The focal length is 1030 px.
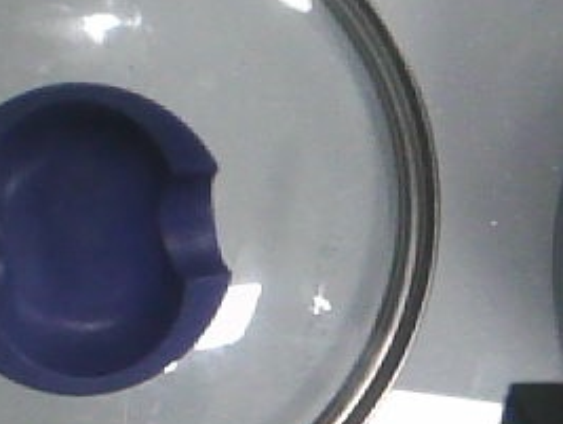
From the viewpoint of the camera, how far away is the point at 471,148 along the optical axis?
27.2 cm

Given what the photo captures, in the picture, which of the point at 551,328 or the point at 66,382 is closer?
the point at 66,382

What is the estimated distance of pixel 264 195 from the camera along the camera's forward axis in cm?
26.2

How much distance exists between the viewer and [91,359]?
8.00 inches

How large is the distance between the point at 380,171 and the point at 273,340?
51mm

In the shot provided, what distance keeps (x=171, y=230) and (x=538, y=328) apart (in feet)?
0.385

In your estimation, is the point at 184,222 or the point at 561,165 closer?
the point at 184,222

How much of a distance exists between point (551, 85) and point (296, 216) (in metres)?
0.074

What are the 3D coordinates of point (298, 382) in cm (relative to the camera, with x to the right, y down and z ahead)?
(0.4, 4.4, 26.7)

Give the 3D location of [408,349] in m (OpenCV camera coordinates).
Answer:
(0.032, 0.035, 0.265)

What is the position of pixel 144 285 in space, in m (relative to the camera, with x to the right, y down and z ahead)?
(-0.028, 0.015, 0.211)

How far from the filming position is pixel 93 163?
20.8 cm

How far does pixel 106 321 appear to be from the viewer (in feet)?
0.690

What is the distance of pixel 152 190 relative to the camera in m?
0.208

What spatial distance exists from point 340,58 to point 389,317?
6.7 centimetres

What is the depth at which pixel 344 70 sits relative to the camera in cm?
26.4

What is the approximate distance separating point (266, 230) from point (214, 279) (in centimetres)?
6.0

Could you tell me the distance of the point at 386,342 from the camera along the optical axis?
266mm

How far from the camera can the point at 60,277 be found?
0.210 meters

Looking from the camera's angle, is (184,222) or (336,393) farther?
(336,393)
